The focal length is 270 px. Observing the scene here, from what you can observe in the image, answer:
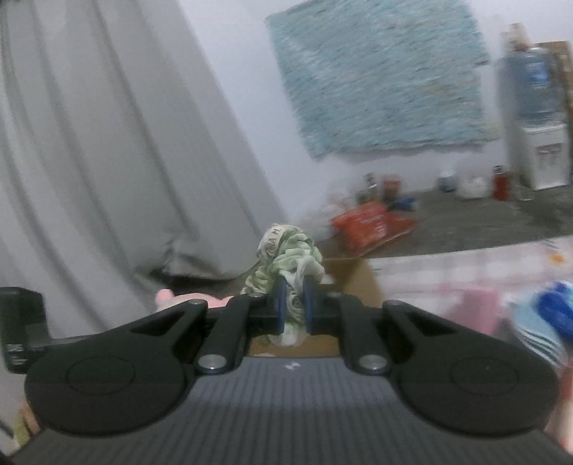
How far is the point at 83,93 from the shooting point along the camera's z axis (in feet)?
3.506

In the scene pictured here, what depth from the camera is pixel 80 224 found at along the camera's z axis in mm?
1142

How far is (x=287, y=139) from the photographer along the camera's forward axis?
175.0cm

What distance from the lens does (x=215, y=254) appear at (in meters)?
1.688

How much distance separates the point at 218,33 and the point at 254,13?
46.7cm

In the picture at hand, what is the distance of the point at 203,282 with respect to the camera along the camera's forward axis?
1975mm

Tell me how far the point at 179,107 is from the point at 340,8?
1176 mm

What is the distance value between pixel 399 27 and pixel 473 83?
1.774 feet

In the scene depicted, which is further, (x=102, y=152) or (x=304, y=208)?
(x=304, y=208)

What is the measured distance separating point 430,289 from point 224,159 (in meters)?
1.471

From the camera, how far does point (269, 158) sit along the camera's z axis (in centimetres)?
160.5

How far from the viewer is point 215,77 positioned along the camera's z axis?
4.330 ft

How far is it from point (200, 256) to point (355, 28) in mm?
1726

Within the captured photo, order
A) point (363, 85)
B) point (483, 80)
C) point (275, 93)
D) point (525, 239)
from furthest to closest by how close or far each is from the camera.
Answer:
point (275, 93)
point (363, 85)
point (483, 80)
point (525, 239)

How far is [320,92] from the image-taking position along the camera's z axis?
163.7 cm

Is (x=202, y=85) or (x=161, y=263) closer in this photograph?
(x=202, y=85)

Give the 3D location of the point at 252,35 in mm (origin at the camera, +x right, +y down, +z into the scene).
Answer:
(-243, -1321, 1486)

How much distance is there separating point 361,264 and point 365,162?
1484mm

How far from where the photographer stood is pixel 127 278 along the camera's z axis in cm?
139.1

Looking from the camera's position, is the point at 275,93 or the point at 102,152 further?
the point at 275,93

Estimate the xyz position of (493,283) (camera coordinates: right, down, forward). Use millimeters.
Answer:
(373, 97, 384)

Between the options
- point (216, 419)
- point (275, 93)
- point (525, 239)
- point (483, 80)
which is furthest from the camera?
point (275, 93)

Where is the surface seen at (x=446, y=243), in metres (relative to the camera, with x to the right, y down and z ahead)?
(0.774, 0.062, 1.164)
